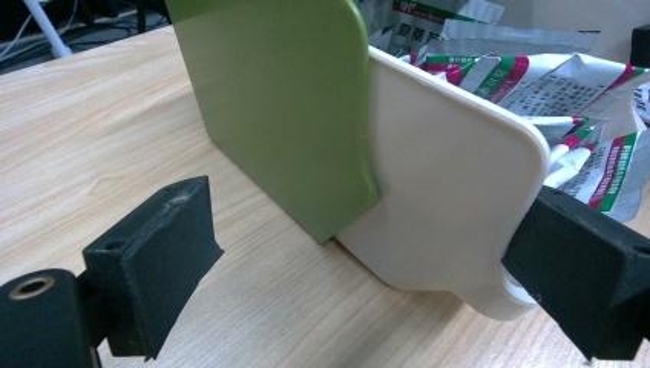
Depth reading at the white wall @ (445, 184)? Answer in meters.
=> 0.084 m
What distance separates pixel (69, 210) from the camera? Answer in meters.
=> 0.197 m
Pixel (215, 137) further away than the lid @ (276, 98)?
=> Yes
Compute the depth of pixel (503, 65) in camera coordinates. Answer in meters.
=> 0.132 m
